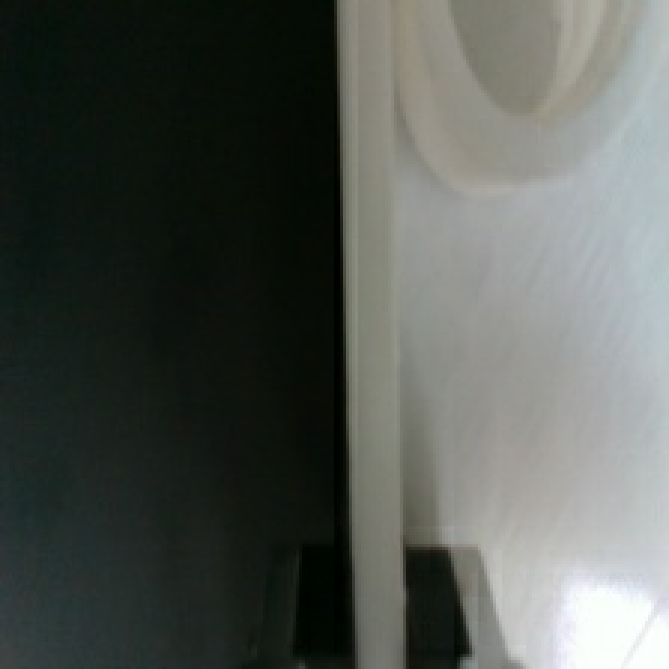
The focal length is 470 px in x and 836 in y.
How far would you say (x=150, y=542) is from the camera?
10.0 centimetres

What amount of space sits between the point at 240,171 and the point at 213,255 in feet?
0.04

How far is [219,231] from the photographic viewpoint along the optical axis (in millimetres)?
94

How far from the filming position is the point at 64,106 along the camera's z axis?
9.4 cm

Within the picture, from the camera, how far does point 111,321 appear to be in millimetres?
97

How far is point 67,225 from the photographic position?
0.10 m

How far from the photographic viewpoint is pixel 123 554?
0.328 ft

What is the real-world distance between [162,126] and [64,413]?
40 mm

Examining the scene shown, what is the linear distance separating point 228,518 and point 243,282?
28mm

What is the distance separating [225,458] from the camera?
98mm

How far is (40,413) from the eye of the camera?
0.10m

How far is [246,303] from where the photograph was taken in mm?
95

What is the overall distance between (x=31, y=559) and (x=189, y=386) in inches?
1.59

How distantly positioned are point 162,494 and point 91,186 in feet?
0.12

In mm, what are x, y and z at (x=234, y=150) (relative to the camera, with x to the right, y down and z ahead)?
(-21, -20, 93)

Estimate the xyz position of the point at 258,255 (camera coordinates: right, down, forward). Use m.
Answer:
(-0.016, -0.008, 0.094)

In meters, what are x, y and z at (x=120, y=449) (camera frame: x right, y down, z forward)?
(-0.045, 0.014, 0.099)

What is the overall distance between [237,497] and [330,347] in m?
0.03
